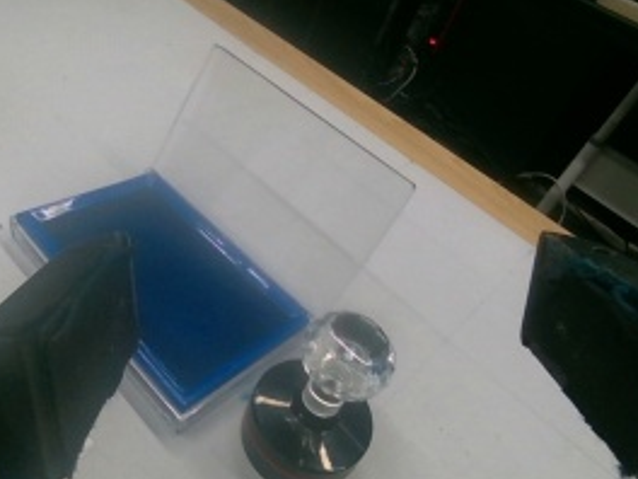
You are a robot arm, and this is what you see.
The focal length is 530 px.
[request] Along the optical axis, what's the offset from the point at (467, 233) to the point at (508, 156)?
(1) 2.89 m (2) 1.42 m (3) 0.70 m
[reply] 2
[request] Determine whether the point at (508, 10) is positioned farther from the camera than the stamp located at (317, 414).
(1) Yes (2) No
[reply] 1
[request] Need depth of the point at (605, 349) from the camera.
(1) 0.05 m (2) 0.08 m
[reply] 2
